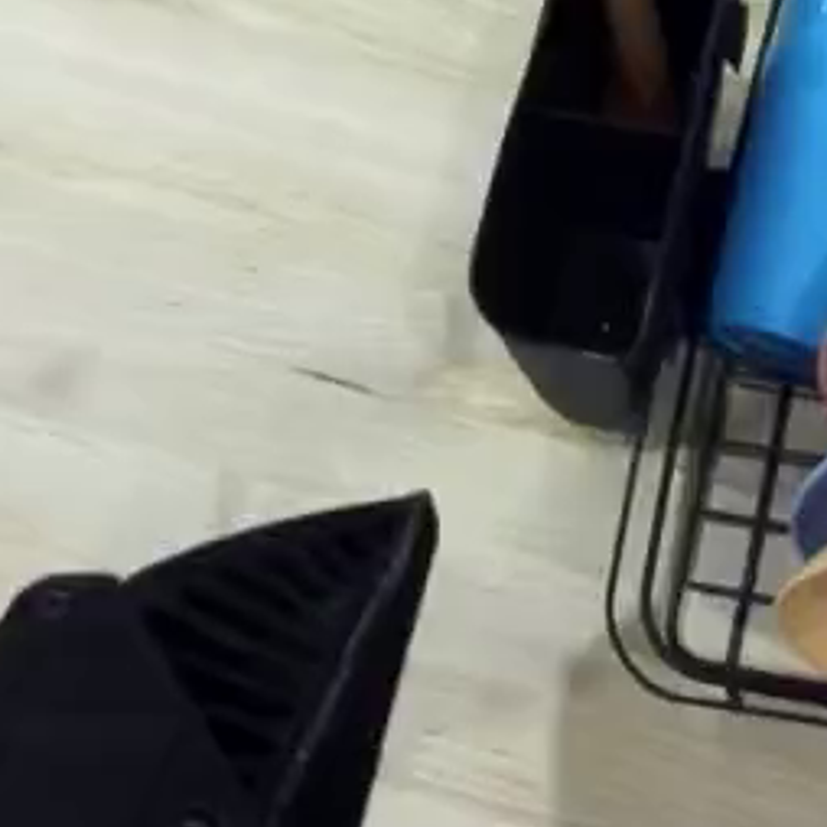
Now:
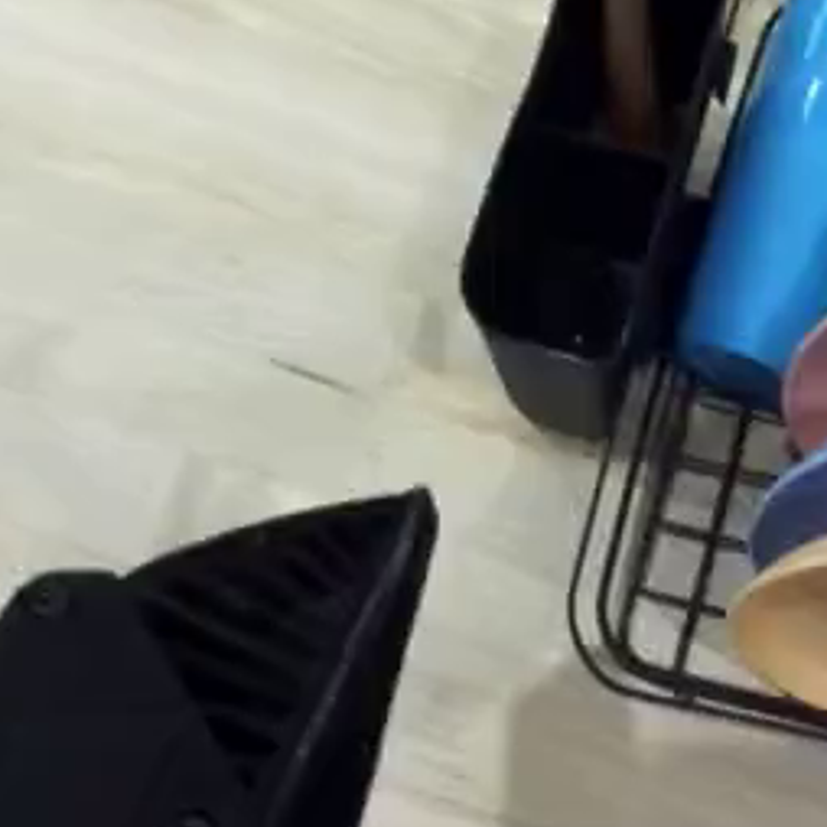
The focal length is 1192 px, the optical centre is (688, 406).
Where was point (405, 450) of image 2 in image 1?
[437, 452]
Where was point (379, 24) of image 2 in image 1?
[383, 12]
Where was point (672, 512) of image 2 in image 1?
[715, 499]
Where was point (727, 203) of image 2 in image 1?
[749, 174]
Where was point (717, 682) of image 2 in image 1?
[771, 672]
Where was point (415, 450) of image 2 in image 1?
[447, 451]
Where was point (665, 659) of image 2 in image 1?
[716, 651]
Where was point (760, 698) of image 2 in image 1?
[817, 687]
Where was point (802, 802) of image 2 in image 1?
out of view
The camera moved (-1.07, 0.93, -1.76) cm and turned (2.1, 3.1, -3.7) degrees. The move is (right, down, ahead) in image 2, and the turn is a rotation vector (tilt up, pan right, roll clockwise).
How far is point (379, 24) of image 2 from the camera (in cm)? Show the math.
Same point in image 1: (383, 12)
Lens distortion: small
Corrected for the turn = (383, 12) rotated by (-2.1, -3.1, 3.7) degrees = (342, 34)
Parallax in x = 342 - 379 = -37 px
Pixels from centre = 342 - 688 = -346 px
Depth = (focal length × move right - pixels from centre × move ahead) / parallax = (1192 × (-1.07) - (-346) × (-1.76)) / (-37) = (-1275.44 - 608.96) / (-37) = -1884.4 / (-37) = 50.9 cm
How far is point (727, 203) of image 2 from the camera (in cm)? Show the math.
Same point in image 1: (749, 174)
Lens distortion: small
Corrected for the turn = (749, 174) rotated by (-2.1, -3.1, 3.7) degrees = (698, 222)
Parallax in x = 698 - 727 = -29 px
Pixels from centre = 698 - 688 = 10 px
Depth = (focal length × move right - pixels from centre × move ahead) / parallax = (1192 × (-1.07) - 10 × (-1.76)) / (-29) = (-1275.44 - (-17.6)) / (-29) = -1257.84 / (-29) = 43.4 cm
